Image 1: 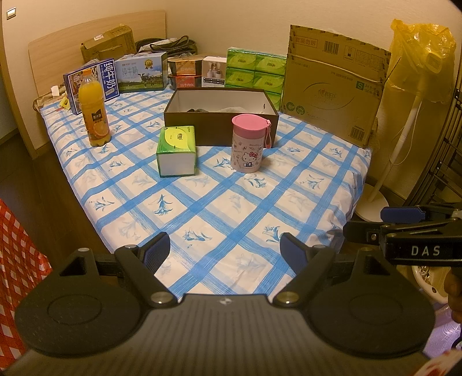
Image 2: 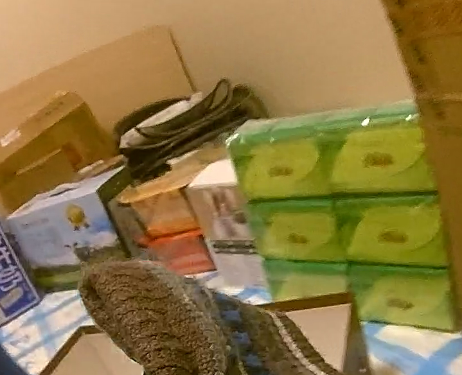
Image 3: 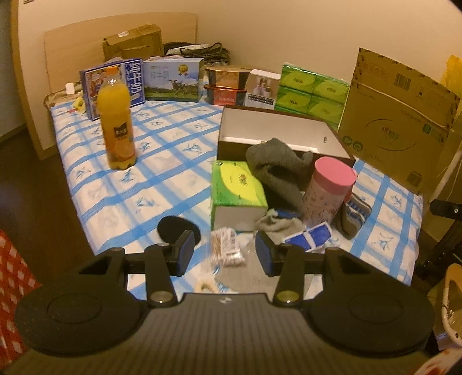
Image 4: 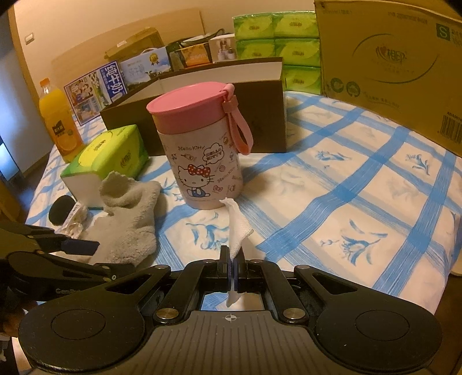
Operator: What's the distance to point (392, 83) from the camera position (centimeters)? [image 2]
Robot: 111.4 centimetres.
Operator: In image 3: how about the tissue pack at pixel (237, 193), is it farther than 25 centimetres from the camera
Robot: Yep.
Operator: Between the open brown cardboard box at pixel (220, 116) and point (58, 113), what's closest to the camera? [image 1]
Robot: The open brown cardboard box at pixel (220, 116).
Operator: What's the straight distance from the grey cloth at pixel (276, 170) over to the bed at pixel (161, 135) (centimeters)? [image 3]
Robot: 43.8 centimetres.
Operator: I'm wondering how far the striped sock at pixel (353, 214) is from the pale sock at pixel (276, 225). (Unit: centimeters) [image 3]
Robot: 20.9 centimetres.
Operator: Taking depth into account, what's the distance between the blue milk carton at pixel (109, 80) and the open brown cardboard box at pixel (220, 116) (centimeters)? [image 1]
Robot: 77.7 centimetres.
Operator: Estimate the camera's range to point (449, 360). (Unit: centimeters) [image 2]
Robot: 44.3 centimetres.
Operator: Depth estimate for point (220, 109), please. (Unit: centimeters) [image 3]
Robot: 89.6 centimetres.
